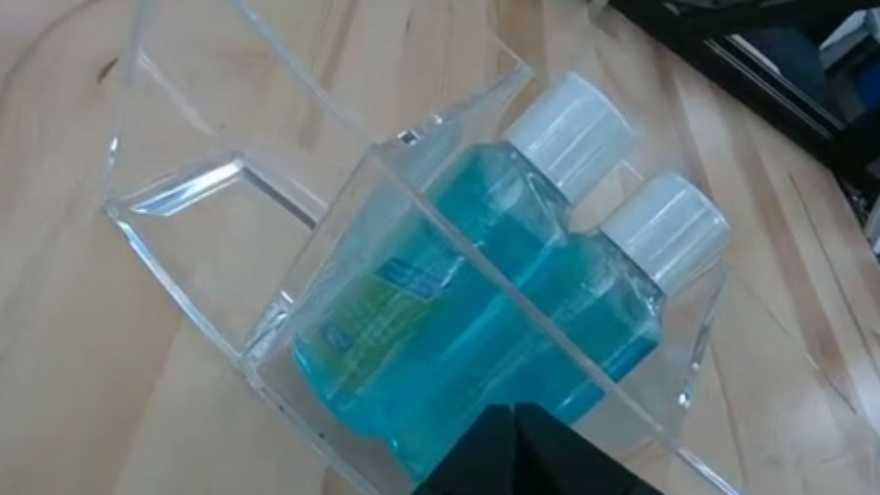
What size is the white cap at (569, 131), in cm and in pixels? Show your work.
Actual size ≈ 2.2 cm
Edge pixels: (538, 100), (609, 171)
Apparent size = √((609 − 538)² + (171 − 100)²) = 100 px
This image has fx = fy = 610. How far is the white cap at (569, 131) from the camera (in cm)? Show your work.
Distance = focal length × actual size ÷ apparent size = 610 × 2.2 ÷ 100 = 13.4 cm
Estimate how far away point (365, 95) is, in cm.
24.4
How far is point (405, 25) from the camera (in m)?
0.290
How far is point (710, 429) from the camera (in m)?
0.256
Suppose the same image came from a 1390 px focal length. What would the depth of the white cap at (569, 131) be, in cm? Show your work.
Distance = focal length × actual size ÷ apparent size = 1390 × 2.2 ÷ 100 = 30.6 cm
